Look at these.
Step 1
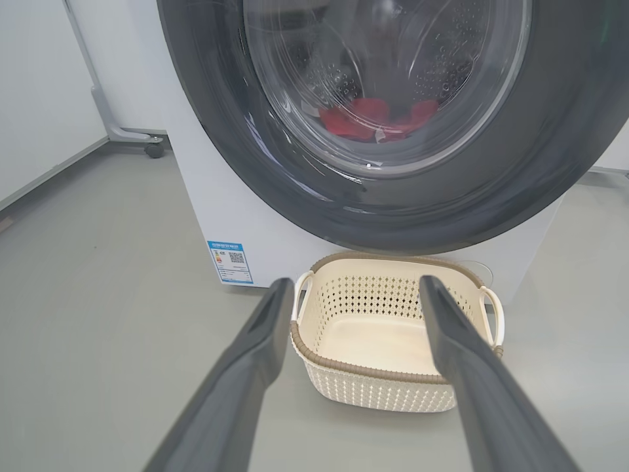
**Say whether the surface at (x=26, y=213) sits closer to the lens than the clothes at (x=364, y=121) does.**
Nope

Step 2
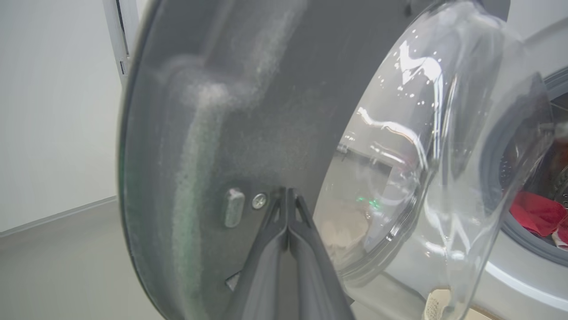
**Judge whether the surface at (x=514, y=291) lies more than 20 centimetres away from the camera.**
Yep

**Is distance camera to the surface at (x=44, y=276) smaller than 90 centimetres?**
Yep

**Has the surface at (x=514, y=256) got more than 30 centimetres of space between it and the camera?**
Yep

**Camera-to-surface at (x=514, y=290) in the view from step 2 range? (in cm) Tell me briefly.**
Its depth is about 39.8 centimetres.

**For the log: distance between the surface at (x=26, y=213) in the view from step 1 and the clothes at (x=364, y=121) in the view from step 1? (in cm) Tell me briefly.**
Just about 101.6 centimetres.

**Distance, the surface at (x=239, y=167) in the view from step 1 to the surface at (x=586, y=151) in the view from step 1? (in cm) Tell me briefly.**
Roughly 40.1 centimetres.

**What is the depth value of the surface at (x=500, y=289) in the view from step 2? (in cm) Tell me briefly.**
Somewhere near 40.9 centimetres.

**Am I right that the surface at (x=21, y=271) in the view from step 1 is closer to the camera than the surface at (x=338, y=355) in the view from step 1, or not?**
Nope

